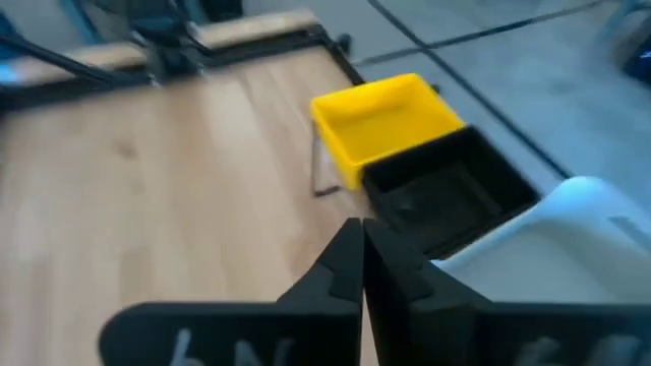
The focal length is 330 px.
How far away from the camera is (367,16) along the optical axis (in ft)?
8.439

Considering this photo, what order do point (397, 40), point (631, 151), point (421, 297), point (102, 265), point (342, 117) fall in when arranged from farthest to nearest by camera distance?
point (397, 40) > point (631, 151) > point (102, 265) > point (342, 117) > point (421, 297)

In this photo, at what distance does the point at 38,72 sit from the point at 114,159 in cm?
33.4

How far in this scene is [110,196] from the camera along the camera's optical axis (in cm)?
56.5

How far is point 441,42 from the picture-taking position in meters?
2.464

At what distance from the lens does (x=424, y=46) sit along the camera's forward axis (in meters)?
2.427

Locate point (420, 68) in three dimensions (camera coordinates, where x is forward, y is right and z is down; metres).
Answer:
(2.238, 0.659, -0.777)

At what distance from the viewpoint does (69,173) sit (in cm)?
59.0

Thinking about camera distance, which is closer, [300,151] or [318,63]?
[300,151]

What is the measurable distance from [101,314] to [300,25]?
2.652ft

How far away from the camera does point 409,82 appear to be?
17.35 inches

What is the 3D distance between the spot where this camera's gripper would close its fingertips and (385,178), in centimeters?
27.7

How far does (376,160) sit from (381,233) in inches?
10.74

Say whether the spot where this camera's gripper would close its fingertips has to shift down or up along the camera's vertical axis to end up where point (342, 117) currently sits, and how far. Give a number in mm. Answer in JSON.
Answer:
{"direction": "up", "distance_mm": 102}

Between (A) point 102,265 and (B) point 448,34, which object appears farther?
(B) point 448,34

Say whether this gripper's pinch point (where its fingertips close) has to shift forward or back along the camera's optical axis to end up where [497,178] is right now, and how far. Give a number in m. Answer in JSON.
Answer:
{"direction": "forward", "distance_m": 0.286}

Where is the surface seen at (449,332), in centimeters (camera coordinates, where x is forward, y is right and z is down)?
(4.4, 1.7, 2.0)

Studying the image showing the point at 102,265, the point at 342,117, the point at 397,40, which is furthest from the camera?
the point at 397,40

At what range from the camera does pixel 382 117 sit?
0.451 meters

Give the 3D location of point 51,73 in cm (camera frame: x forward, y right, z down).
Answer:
(72.7, -60.6, -24.3)

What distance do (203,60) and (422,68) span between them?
1.808 metres

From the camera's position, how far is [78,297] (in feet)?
1.526

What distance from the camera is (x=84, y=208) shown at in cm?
54.9

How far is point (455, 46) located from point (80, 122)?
8.113ft

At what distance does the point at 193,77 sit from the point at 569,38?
3049 millimetres

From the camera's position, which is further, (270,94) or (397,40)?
(397,40)

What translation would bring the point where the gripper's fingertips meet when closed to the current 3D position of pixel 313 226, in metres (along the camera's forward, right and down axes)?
(0.446, -0.027, 0.054)
